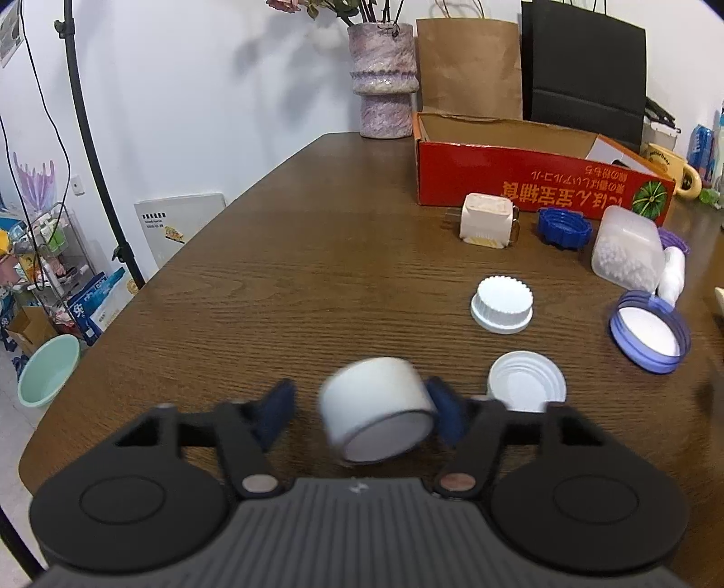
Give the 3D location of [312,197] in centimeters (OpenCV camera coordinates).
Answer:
(-5.6, -12.4, 38.6)

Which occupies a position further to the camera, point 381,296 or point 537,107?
point 537,107

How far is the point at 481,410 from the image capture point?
9.3cm

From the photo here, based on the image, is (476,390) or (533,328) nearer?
(476,390)

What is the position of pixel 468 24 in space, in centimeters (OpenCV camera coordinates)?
(20.9, -53.7, 46.2)

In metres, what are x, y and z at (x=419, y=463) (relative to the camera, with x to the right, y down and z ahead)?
(0.027, 0.073, 0.139)

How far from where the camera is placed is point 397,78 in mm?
522

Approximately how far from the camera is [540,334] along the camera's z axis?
0.629 ft

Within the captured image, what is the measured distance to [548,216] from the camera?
28.1cm

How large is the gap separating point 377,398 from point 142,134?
3.711 feet

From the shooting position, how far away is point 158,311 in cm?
23.9

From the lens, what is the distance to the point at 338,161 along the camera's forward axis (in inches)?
19.63

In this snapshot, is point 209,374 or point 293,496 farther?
point 209,374

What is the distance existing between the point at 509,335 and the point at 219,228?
1.013 ft

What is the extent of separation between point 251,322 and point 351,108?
0.652 m

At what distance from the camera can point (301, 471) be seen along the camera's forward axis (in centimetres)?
13.9

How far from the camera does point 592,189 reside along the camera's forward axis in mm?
289

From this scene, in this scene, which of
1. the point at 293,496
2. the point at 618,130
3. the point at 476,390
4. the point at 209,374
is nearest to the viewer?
the point at 293,496

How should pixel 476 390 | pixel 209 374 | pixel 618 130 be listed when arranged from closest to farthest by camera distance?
pixel 476 390 → pixel 209 374 → pixel 618 130

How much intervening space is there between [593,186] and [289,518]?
39.1cm

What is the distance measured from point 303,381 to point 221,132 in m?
0.856

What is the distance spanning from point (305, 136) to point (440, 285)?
675 millimetres

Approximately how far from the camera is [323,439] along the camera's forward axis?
0.152 m
